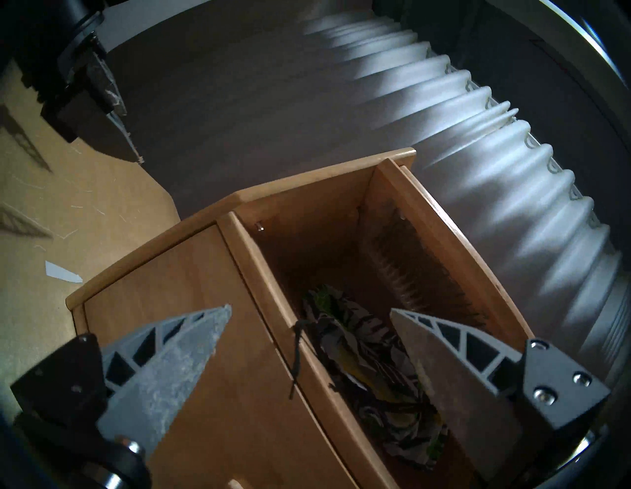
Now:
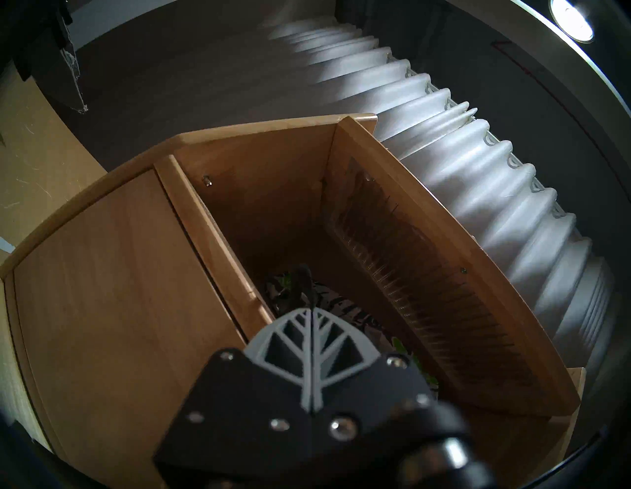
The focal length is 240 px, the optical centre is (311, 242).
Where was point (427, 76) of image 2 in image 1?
[467, 73]
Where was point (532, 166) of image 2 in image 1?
[571, 172]
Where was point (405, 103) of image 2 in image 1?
[445, 101]
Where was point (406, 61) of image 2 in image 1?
[446, 57]
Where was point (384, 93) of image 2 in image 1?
[423, 90]
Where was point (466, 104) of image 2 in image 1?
[508, 103]
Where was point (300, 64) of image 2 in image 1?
[338, 60]
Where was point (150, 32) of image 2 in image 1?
[187, 27]
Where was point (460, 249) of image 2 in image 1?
[483, 296]
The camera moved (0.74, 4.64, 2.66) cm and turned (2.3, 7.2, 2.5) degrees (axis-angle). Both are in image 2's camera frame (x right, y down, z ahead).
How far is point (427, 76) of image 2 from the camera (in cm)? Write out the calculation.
Match in image 1: (467, 73)
Lens distortion: too large to triangulate
Estimated depth ≈ 165.3 cm
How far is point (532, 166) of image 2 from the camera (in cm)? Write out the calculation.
Match in image 1: (571, 172)
Lens distortion: too large to triangulate
Estimated depth ≈ 137.9 cm
